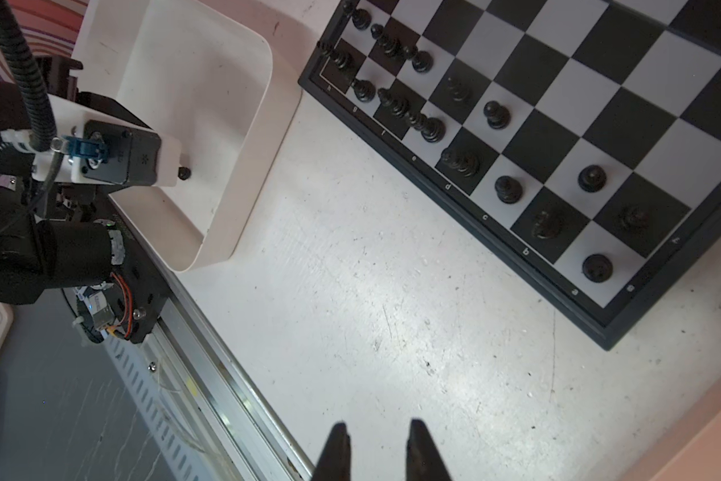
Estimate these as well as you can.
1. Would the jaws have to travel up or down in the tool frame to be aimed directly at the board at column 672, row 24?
up
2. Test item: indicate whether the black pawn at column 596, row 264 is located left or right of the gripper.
right
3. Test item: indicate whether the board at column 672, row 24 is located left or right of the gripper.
right
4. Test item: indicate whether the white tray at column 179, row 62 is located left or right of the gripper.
left
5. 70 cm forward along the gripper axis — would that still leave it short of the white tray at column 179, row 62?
no
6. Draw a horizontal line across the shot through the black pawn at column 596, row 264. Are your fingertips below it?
yes
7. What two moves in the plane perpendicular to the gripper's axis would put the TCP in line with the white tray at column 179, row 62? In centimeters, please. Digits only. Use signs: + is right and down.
(-19.1, -5.0)
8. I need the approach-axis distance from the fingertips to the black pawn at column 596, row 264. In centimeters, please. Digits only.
9.1
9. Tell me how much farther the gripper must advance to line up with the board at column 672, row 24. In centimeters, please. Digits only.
13.1
